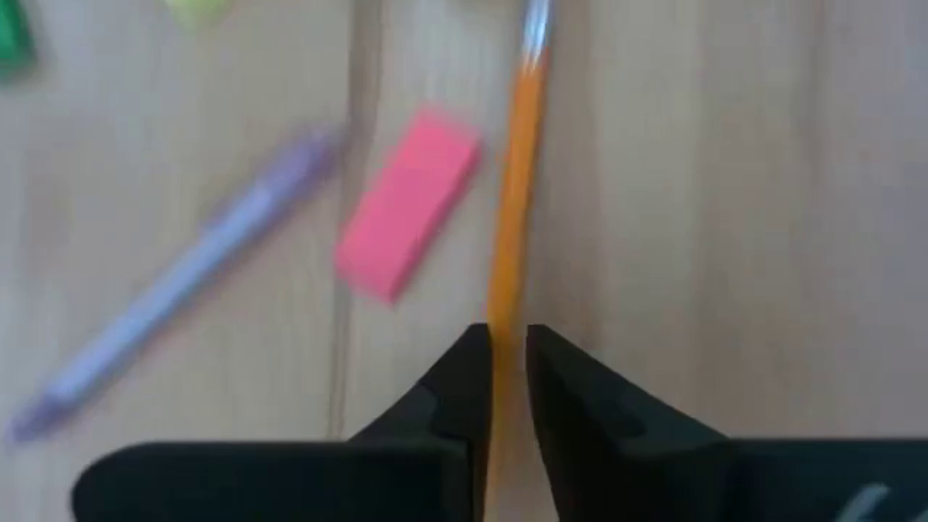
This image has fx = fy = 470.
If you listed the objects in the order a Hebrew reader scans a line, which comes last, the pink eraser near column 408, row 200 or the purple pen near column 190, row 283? the purple pen
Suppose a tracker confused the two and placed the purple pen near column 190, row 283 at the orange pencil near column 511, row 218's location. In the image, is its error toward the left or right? right
